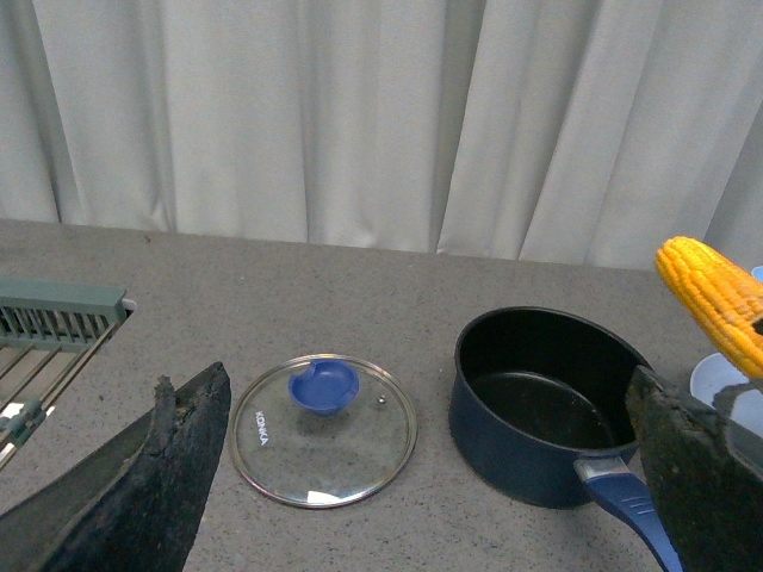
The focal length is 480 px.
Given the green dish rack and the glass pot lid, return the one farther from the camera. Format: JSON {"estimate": "green dish rack"}
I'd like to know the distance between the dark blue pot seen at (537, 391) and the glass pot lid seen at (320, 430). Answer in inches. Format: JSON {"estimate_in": 9}
